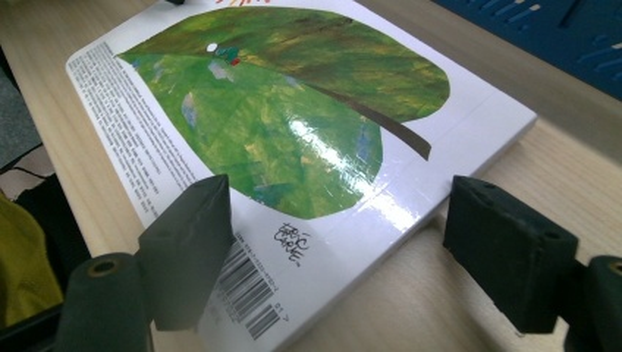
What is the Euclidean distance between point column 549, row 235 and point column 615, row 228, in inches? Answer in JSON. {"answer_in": 2.6}
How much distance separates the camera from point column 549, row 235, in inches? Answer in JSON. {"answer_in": 2.4}
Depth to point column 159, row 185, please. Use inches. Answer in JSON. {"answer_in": 4.3}
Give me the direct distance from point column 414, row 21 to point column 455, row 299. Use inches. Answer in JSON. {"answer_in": 4.9}
